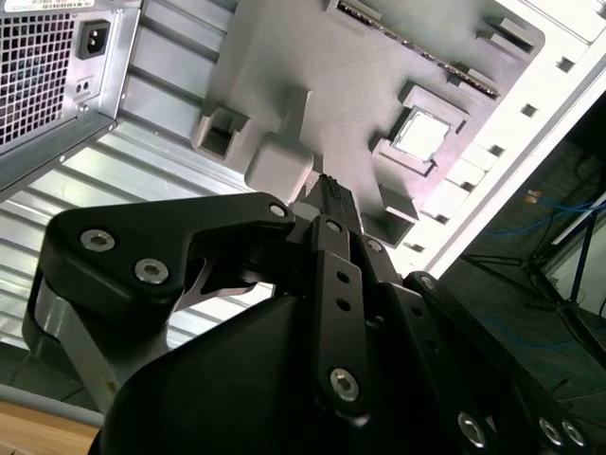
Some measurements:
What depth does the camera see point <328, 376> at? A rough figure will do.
0.07 m
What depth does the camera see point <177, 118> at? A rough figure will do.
0.33 m
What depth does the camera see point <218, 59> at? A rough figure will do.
0.30 m
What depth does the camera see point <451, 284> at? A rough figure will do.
1.48 m
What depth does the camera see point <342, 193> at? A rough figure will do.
0.17 m
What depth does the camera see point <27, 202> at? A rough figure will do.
0.38 m
